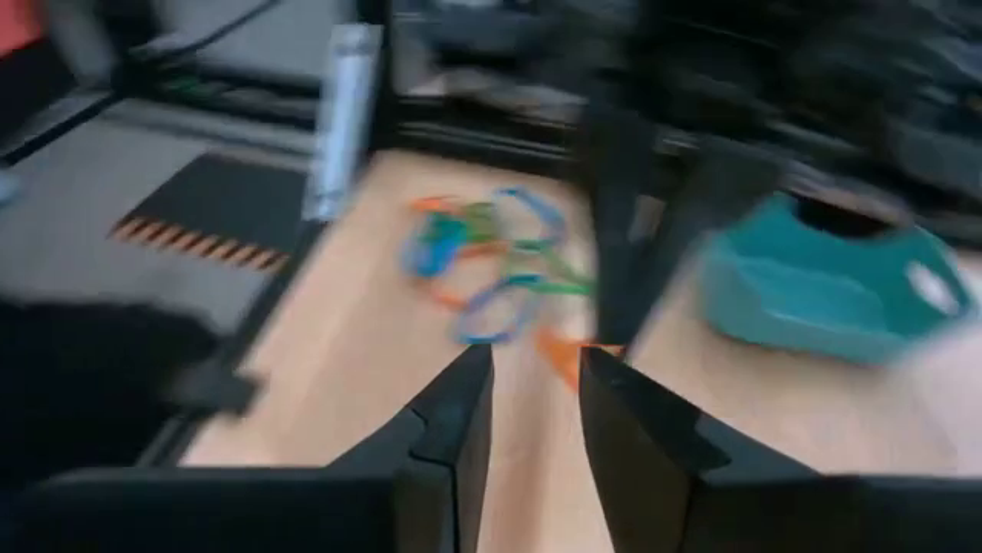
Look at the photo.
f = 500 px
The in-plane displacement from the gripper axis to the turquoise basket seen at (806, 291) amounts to 225 mm to the right and 84 mm down.
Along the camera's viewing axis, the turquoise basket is 374 mm out.
